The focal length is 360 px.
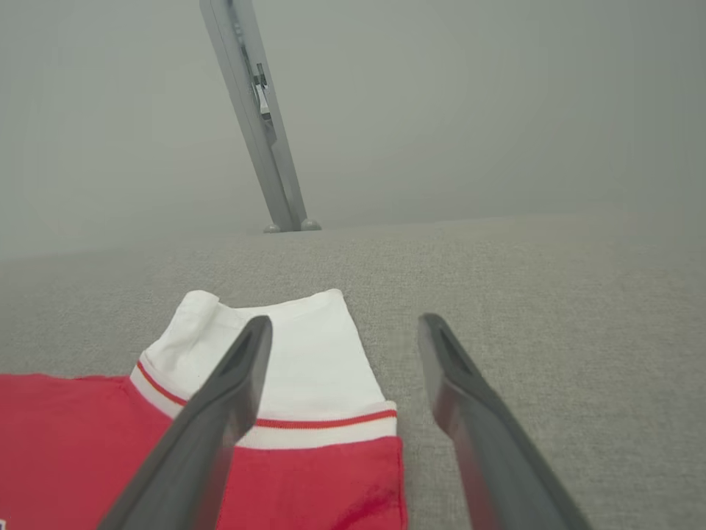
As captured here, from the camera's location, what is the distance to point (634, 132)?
1.621ft

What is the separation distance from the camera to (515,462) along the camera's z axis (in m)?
0.062

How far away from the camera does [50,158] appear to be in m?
0.684

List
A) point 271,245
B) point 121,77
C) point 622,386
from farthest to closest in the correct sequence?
1. point 121,77
2. point 271,245
3. point 622,386

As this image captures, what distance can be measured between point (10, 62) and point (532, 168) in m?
0.860

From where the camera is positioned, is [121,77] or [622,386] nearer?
[622,386]

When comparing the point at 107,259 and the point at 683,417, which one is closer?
the point at 683,417

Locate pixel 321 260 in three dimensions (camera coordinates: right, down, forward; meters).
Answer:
(-0.027, -0.003, 0.307)

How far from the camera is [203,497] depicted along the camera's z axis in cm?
5.8

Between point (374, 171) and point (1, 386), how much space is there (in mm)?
516

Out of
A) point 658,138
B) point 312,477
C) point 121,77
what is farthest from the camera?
point 121,77

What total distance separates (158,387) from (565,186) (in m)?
0.582

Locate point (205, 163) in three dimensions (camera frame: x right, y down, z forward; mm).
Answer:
(-257, -175, 636)

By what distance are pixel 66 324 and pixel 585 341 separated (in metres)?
0.372

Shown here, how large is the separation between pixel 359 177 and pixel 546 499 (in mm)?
580

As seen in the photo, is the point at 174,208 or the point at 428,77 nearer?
the point at 428,77

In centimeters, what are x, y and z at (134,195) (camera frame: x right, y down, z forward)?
(-42.3, -13.5, 69.8)

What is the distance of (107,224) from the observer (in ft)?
2.459

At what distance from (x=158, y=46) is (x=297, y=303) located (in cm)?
52.0

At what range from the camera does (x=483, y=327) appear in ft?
0.703

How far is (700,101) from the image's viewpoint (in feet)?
1.506

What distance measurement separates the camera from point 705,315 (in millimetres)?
202

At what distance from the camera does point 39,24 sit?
55.2 centimetres
